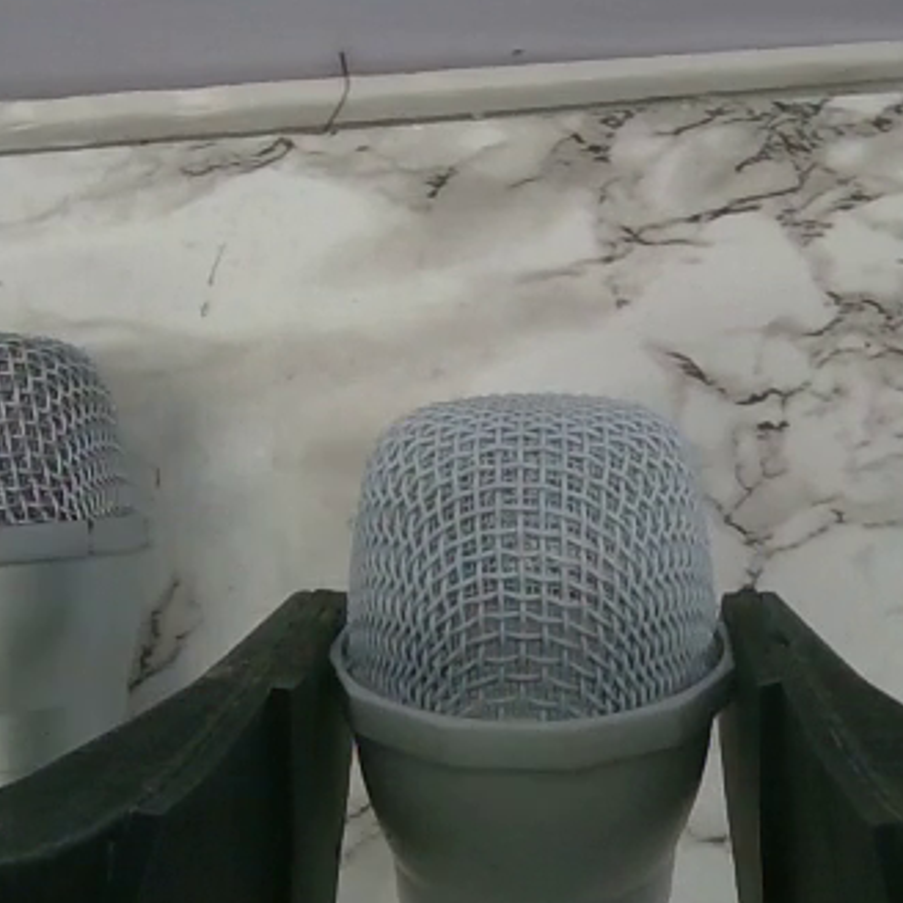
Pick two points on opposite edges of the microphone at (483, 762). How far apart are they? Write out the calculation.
Physical size ≈ 3.7 cm
Opposite edges: (362, 762), (703, 762)
Size in pixels = 703 − 362 = 341 px
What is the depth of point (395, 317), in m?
0.212
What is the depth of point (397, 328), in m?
0.212
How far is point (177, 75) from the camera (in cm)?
20.7
